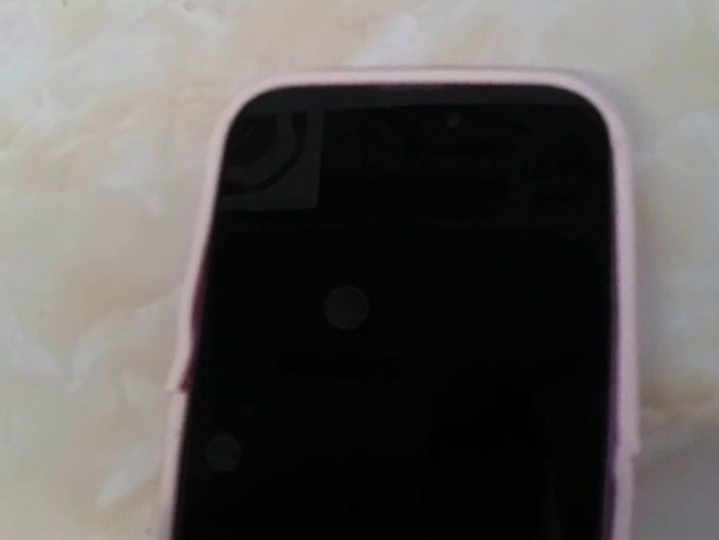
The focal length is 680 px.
The spot at column 643, row 334 lies at roughly 11.5 cm from the camera.
The real-world distance between the spot at column 286, row 155 and the spot at column 643, row 334 is approximately 7.3 cm.
The straight-line distance between the spot at column 316, row 408 and the spot at column 235, row 291 is 2.6 cm.
From where the picture was taken, the spot at column 316, row 408 is about 11.3 cm away.
The distance separating the spot at column 328, row 3 and the spot at column 208, row 63 is roughly 2.9 cm.
Out of the spot at column 235, row 291 and the spot at column 328, row 3, closest to the camera is the spot at column 235, row 291.
